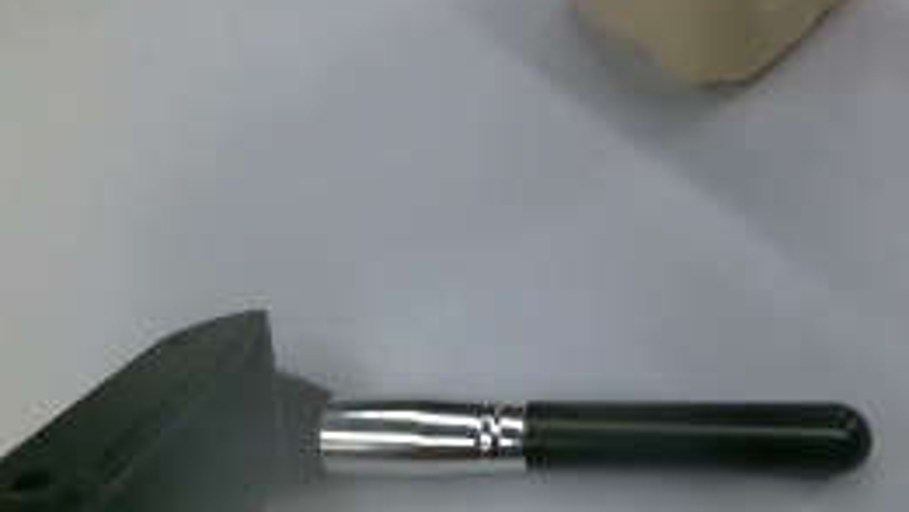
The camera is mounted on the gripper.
Tell me if the metal ferrule at (409,437) would slide into a 0.03 meters opening without touching the sides. Answer yes or no.
Yes

Guess the length of the metal ferrule at (409,437).
Approx. 0.050 meters

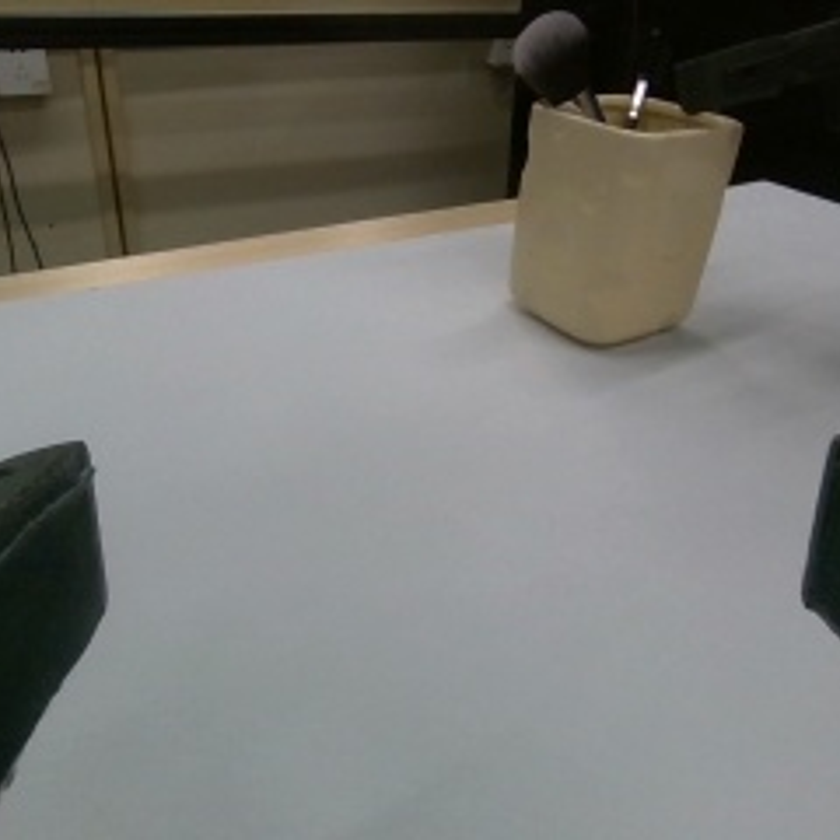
Tell me if the beige cup at (621,187) would slide into a 0.05 meters opening without touching the sides. Answer yes or no.
No

